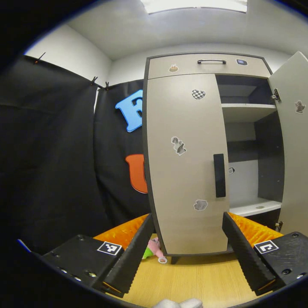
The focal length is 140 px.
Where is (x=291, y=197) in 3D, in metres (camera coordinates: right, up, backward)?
(0.443, -0.169, -0.257)

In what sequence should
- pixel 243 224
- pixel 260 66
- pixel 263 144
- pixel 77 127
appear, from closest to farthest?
pixel 243 224
pixel 260 66
pixel 263 144
pixel 77 127

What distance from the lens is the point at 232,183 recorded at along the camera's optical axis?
60.3 cm

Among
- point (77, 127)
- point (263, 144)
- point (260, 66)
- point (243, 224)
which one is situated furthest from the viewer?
point (77, 127)

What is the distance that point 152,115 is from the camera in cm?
42.5

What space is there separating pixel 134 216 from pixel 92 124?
84.2 cm

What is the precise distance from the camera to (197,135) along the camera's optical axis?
0.390 m

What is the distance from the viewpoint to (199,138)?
389mm

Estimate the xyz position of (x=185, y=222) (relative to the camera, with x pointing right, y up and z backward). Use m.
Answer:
(0.093, -0.260, -0.398)

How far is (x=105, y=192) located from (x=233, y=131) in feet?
3.246

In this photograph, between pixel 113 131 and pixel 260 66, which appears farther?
pixel 113 131

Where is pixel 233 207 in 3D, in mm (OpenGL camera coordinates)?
(340, -279, -488)

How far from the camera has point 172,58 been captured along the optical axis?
42.4 cm

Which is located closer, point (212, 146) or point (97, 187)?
point (212, 146)

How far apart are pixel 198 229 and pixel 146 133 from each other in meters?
0.405

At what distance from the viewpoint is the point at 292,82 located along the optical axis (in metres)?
0.193

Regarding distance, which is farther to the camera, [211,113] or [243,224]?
[211,113]

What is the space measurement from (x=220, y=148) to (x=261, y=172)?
0.379 m

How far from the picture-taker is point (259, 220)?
1.531 feet

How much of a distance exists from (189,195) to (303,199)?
14.85 inches

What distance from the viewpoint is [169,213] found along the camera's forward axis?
410 millimetres

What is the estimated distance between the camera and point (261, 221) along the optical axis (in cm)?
45.1

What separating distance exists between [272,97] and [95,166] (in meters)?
1.159
